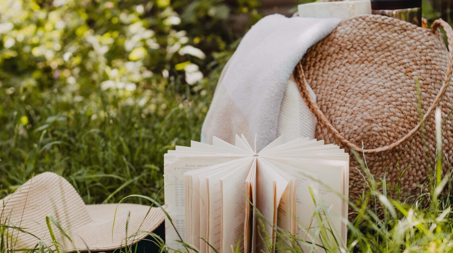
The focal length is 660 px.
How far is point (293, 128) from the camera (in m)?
1.466
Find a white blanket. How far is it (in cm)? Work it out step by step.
Pixel: (265, 83)
Endpoints: (232, 140), (303, 18)
Apparent size = √((303 - 232)² + (140 - 18)²) = 141 px
Actual size ≈ 32.0 cm
Distance = focal length · actual size / apparent size = 660 · 32.0 / 141 = 149.8 cm
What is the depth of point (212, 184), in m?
1.177
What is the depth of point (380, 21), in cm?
147.0
